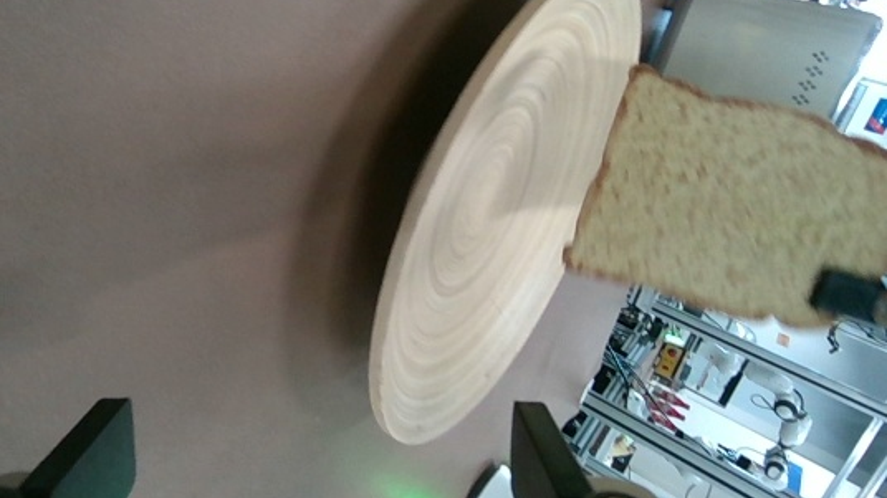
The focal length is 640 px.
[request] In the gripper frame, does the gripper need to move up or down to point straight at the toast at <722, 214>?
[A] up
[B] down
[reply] [A] up
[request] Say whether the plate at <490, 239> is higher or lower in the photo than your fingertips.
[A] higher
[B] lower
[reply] [A] higher
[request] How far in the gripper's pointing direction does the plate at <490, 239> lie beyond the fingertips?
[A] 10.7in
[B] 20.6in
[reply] [A] 10.7in
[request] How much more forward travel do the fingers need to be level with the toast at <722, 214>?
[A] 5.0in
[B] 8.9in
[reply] [A] 5.0in
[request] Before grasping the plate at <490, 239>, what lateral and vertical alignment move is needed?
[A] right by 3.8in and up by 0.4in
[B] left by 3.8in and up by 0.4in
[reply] [A] right by 3.8in and up by 0.4in
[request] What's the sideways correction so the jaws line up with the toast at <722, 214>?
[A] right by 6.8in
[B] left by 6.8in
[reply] [A] right by 6.8in
